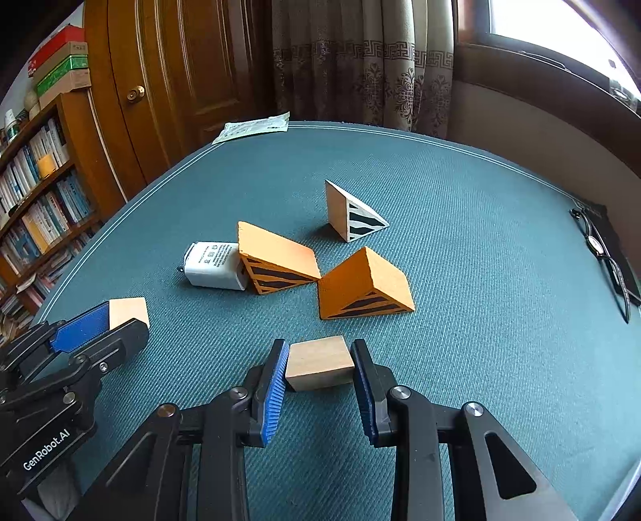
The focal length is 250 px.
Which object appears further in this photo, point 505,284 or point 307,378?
point 505,284

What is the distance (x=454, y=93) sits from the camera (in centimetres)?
41.8

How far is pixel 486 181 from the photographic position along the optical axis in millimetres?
242

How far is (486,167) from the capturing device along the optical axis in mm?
267

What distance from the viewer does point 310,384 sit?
4.35 inches

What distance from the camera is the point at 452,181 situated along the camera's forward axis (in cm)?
23.8

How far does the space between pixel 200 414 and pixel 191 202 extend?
0.826 ft

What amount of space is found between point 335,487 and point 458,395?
78mm

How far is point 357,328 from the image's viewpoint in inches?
5.47

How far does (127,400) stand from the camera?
0.111 m

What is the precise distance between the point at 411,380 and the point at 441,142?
376 millimetres

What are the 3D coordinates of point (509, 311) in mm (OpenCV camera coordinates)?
(129, 21, 133)

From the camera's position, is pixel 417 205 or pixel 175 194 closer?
pixel 417 205

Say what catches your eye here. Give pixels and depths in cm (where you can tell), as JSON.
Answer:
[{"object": "paper packet", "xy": [256, 126], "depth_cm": 39.4}, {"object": "bookshelf", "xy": [36, 209]}, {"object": "teal table", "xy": [460, 224], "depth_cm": 19.2}, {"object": "small plain wooden block", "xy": [319, 362], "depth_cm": 10.8}, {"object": "white plug adapter", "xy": [212, 264], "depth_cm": 15.0}, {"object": "white zebra-striped wedge", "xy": [350, 214], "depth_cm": 16.3}]

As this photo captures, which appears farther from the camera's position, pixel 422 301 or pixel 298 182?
pixel 298 182

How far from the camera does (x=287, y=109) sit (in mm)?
707

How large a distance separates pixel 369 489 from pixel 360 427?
0.109 feet

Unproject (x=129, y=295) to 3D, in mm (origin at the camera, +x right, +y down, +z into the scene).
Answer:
(-168, 12, 168)
